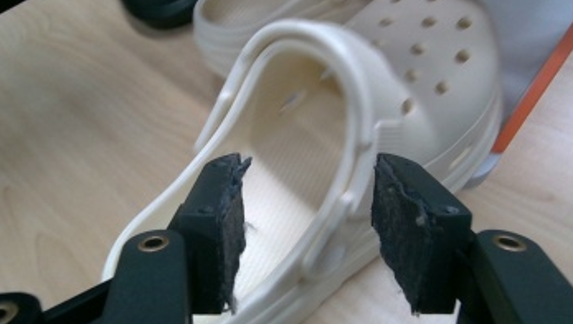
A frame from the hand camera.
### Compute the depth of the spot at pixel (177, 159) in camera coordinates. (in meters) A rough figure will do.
0.26

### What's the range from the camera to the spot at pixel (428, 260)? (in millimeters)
75

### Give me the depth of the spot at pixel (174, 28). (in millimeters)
351

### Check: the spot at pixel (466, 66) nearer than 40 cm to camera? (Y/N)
Y.

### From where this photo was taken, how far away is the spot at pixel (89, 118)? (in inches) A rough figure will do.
12

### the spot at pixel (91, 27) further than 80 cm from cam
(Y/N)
N.

